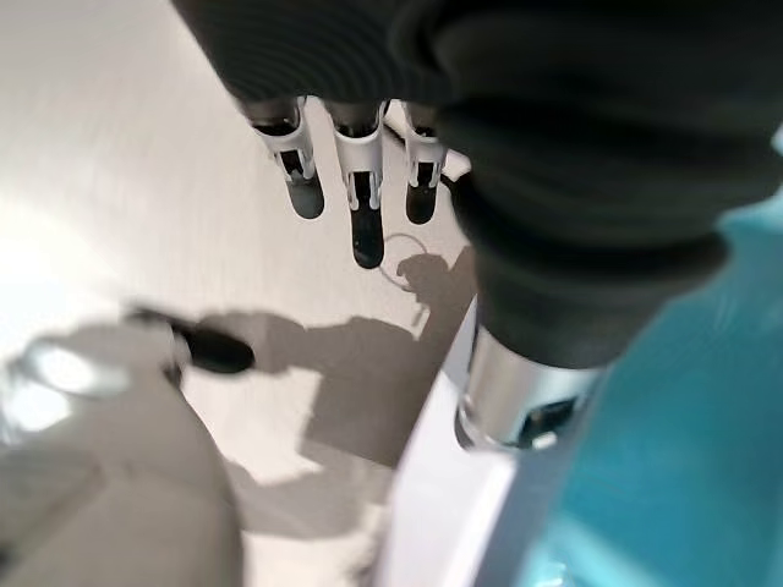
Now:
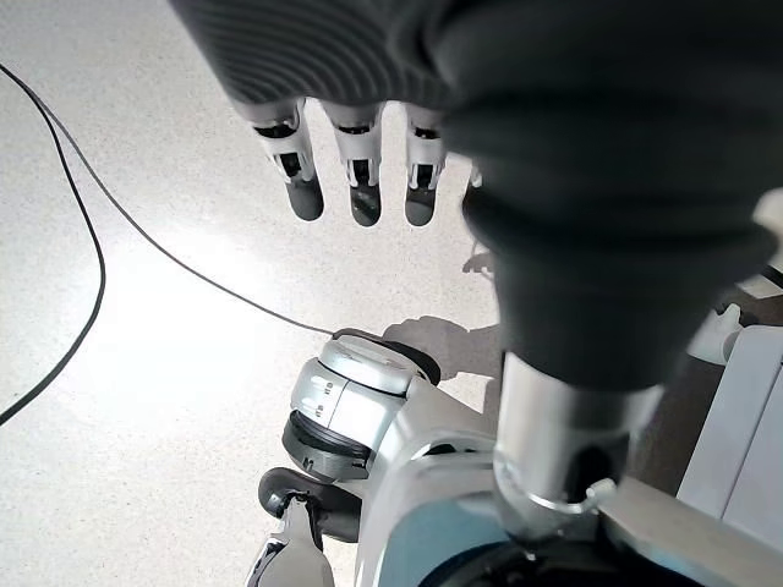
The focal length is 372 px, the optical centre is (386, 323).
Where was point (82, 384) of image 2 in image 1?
out of view
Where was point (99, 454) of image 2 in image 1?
out of view
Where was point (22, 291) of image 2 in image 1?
out of view
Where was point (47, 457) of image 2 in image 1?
out of view
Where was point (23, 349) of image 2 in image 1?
out of view
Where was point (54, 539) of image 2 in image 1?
out of view
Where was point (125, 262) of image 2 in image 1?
out of view
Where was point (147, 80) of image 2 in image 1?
out of view
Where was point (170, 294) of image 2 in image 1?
out of view
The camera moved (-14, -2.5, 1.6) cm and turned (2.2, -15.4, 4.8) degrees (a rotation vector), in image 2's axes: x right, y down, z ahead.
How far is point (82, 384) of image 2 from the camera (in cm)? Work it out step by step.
In image 1: out of view, so can't triangulate
Depth ≈ 55.9 cm
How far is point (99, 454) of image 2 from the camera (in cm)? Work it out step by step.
In image 1: out of view, so can't triangulate
Depth ≈ 56.3 cm
